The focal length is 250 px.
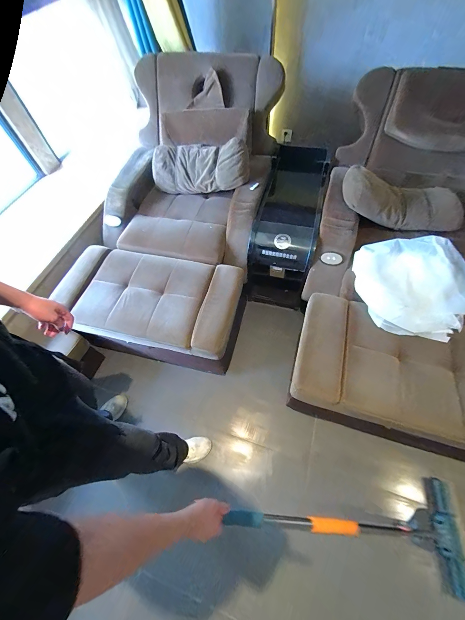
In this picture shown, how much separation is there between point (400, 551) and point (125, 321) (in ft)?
5.68

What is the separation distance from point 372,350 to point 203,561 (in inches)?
47.06

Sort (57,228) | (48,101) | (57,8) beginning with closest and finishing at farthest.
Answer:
1. (57,8)
2. (48,101)
3. (57,228)

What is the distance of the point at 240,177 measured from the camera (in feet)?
4.51

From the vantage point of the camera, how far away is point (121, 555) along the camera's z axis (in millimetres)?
354

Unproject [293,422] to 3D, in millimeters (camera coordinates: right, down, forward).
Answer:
(323, 593, 1335)

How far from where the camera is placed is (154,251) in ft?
4.55

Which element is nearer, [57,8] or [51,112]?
[57,8]

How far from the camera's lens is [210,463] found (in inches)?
50.20

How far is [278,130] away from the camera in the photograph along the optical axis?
7.145 ft

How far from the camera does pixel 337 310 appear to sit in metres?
1.07

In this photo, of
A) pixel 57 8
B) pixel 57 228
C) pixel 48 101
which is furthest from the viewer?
pixel 57 228

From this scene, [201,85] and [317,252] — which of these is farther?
[201,85]

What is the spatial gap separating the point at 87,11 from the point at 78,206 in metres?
1.28

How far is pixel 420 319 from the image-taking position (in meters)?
1.04

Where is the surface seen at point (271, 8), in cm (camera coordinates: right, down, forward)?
(22.8, -177.1, 148.6)

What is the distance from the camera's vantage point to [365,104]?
53.68 inches

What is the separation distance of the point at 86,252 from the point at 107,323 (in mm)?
481

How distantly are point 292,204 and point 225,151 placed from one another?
73.4cm

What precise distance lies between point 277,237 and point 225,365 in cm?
73.9

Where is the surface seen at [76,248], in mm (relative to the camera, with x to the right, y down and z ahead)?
(-864, -341, 1402)

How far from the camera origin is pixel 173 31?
1348 millimetres
